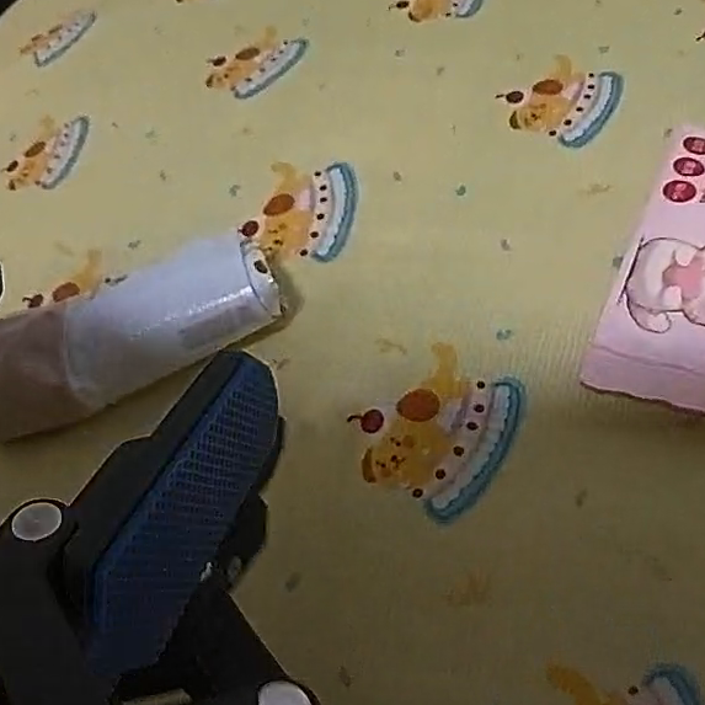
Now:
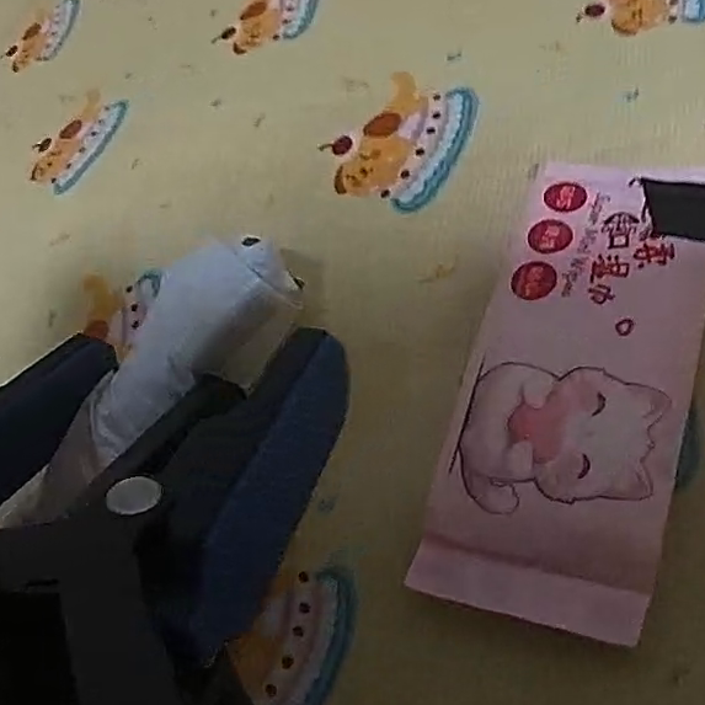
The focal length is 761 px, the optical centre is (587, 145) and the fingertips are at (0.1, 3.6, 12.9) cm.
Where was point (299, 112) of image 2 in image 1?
[476, 70]
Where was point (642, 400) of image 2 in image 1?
out of view
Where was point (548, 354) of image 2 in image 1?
[691, 235]
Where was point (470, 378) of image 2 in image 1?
[633, 246]
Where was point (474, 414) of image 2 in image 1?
[637, 268]
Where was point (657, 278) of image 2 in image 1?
out of view
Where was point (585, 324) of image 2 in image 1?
out of view
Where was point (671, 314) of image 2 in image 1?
out of view
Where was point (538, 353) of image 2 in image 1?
[684, 234]
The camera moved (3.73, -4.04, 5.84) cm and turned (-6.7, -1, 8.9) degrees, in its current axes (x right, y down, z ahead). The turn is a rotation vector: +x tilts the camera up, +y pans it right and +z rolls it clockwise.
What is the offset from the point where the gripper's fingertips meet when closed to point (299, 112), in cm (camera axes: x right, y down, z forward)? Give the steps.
In image 1: (476, 70)
Lens distortion: too large to triangulate
Depth by eye ≈ 19.2 cm
Right of the camera ≈ -7.7 cm
Down from the camera ≈ -0.9 cm
Offset = (right, down, depth) - fingertips = (-7.7, -0.9, 19.2) - (0.1, 3.6, 12.9) = (-7.8, -4.5, 6.3) cm
Between the fingers? no
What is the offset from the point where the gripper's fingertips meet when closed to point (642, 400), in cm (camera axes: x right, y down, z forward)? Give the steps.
In image 1: out of view, so can't triangulate
Depth by eye ≈ 12.0 cm
Right of the camera ≈ 0.9 cm
Down from the camera ≈ 4.2 cm
Offset = (right, down, depth) - fingertips = (0.9, 4.2, 12.0) - (0.1, 3.6, 12.9) = (0.8, 0.6, -0.9) cm
Between the fingers? yes
